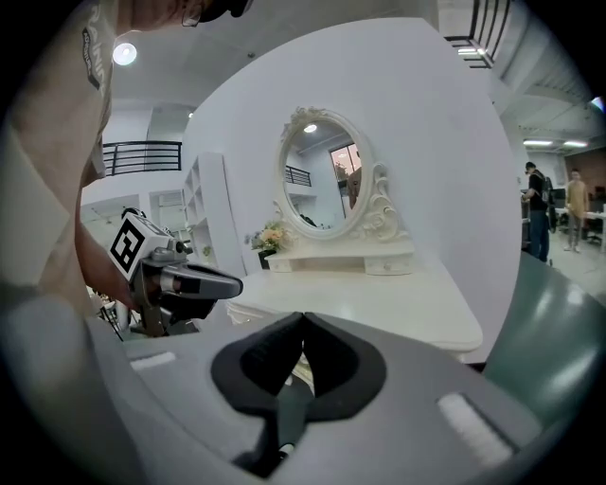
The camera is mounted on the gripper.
<question>What's the distance to pixel x=342, y=293 from the camera position?</question>
<answer>Around 45.1 centimetres.</answer>
<question>At which pixel can you see a small white drawer, and how far away, in cm?</question>
<answer>x=384, y=265, 47.3 centimetres</answer>
